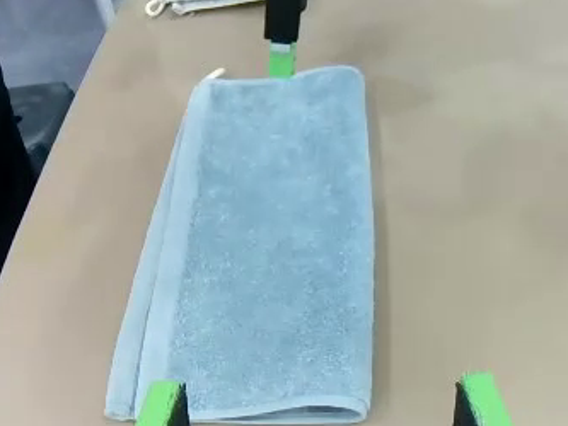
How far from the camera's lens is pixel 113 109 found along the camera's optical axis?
61.2cm

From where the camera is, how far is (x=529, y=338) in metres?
0.389

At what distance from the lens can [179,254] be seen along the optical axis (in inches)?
18.66

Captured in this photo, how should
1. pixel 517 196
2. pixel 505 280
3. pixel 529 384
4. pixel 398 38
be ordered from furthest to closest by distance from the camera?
pixel 398 38
pixel 517 196
pixel 505 280
pixel 529 384

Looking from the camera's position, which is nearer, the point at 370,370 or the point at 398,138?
the point at 370,370

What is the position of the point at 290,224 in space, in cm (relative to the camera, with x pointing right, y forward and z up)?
(0.5, 48.0, -0.9)

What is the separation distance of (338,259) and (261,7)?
379mm

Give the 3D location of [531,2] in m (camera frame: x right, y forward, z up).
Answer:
(0.284, 0.652, 0.248)

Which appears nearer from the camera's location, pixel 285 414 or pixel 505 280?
pixel 285 414

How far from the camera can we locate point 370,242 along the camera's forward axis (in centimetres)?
45.8

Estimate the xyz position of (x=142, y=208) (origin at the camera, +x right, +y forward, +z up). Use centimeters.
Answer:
(-12.0, 51.6, 0.4)

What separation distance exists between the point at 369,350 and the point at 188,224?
18.2 centimetres

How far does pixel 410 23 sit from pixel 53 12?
2452 millimetres

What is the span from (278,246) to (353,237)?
0.057 meters

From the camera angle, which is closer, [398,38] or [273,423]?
[273,423]

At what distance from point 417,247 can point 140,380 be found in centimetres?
22.1

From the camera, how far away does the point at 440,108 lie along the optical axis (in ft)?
1.797

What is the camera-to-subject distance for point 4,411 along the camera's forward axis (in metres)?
0.406

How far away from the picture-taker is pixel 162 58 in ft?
2.160

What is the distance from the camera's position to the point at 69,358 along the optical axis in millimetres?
428

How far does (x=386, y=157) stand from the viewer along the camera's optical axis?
0.516 m

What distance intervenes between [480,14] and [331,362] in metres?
0.445

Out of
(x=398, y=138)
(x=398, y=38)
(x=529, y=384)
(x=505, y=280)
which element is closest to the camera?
(x=529, y=384)
